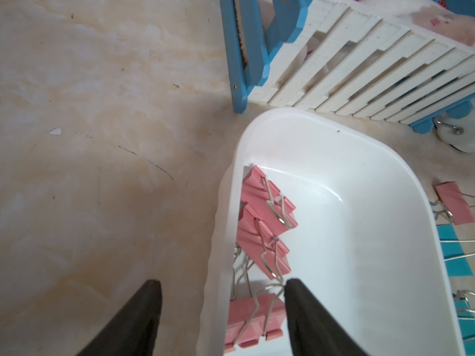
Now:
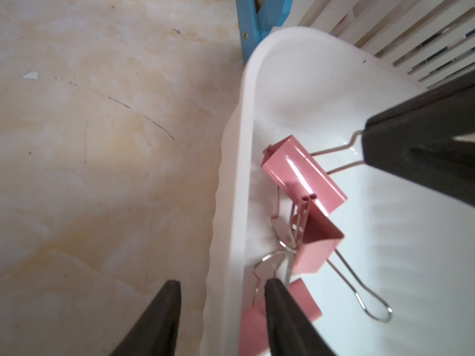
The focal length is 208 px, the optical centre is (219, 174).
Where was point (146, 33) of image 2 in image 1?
[150, 89]
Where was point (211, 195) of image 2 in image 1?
[205, 228]
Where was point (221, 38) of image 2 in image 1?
[214, 89]
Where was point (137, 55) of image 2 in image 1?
[143, 108]
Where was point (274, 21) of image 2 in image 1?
[256, 82]
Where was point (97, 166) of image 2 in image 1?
[108, 206]
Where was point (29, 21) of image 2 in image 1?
[55, 87]
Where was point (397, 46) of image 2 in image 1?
[368, 90]
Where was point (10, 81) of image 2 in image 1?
[39, 138]
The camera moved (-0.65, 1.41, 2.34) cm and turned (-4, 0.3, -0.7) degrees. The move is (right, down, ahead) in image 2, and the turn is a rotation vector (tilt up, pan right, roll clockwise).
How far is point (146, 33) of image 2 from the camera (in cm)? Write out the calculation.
In image 1: (150, 89)
Lens distortion: small, but non-square pixels can throw off triangulation
Depth by eye ≈ 15.2 cm
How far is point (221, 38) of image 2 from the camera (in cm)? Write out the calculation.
In image 1: (214, 89)
Lens distortion: small, but non-square pixels can throw off triangulation
Depth by eye ≈ 17.4 cm
